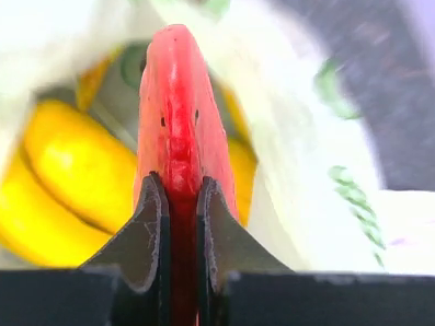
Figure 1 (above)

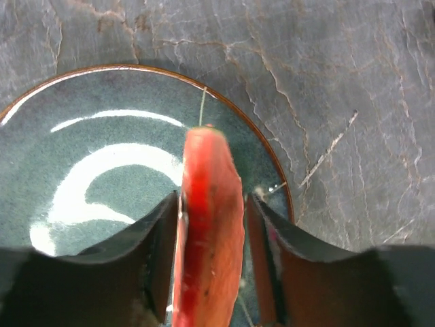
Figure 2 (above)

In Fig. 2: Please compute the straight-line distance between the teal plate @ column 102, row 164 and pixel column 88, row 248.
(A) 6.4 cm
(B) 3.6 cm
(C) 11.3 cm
C

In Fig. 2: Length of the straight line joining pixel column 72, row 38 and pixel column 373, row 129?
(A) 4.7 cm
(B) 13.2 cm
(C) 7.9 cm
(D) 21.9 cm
D

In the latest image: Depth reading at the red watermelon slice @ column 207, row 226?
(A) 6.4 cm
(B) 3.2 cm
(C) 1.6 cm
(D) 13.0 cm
D

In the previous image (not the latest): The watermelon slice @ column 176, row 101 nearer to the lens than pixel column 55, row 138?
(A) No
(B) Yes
B

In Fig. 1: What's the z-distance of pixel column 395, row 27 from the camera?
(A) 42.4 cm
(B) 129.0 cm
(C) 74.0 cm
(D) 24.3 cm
A

